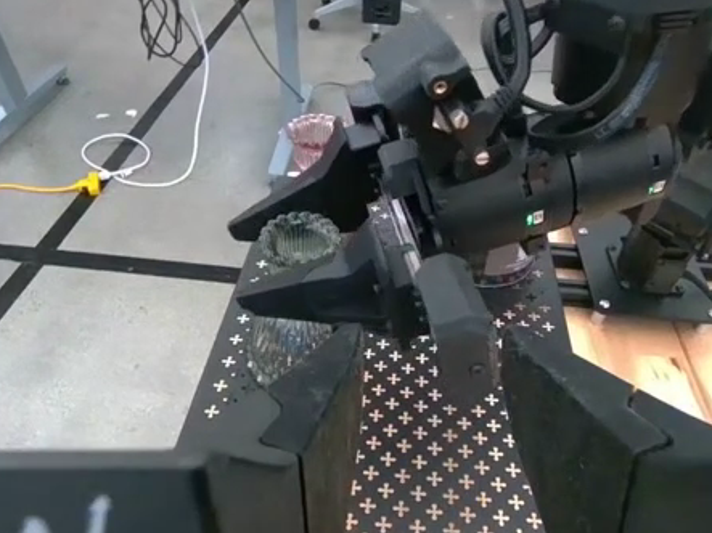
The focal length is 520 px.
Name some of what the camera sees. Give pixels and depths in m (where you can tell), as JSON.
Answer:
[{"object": "pink holder", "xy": [312, 134]}, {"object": "raised shelf", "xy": [417, 434], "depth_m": 0.272}]

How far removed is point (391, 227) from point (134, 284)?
157.2cm

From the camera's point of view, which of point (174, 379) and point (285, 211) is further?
point (174, 379)

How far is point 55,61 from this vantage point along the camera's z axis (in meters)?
2.712

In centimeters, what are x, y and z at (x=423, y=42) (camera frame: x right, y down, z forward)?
(2.6, -8.6, 19.6)

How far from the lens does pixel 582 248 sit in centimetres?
53.7

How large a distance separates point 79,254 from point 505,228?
5.810 ft

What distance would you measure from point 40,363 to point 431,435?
1.454 meters

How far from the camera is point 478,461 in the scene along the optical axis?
0.852 feet

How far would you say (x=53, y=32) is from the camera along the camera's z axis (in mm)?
2952

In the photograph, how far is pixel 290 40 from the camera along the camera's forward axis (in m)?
2.137

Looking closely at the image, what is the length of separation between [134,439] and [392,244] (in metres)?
1.261

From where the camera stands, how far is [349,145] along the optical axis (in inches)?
10.04

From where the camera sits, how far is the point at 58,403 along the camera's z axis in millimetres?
1335

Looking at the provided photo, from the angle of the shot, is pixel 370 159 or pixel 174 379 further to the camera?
pixel 174 379

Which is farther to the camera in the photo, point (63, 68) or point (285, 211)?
point (63, 68)

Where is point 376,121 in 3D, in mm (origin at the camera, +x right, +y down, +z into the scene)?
(11, -74, 264)

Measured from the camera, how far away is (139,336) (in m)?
1.484
